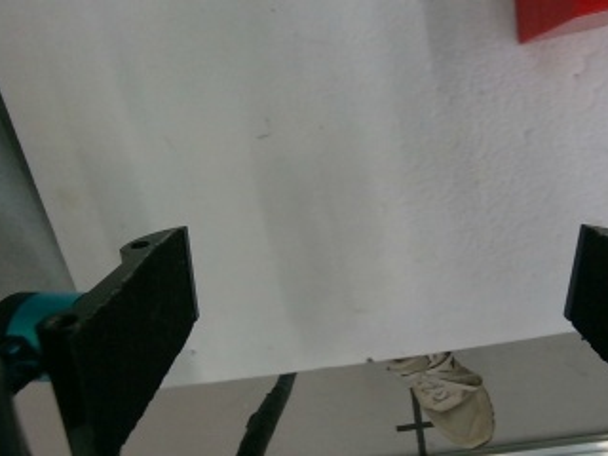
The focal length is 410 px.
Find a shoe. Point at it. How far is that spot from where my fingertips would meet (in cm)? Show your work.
Where the fingertips would meet: at (368, 259), depth ~ 11.2 cm
Shoe: at (441, 390), depth ~ 59.4 cm
Forward = object depth - fingertip depth = 59.4 - 11.2 = 48.2 cm
Right of the fingertips ~ 14.6 cm
Down from the fingertips ~ 22.5 cm
Straight-line distance = sqrt(forward**2 + right**2 + down**2) = sqrt(48.2**2 + 14.6**2 + 22.5**2) = 55.2 cm
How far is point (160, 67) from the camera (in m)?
0.150
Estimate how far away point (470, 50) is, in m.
0.147
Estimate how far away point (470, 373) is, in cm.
61.3
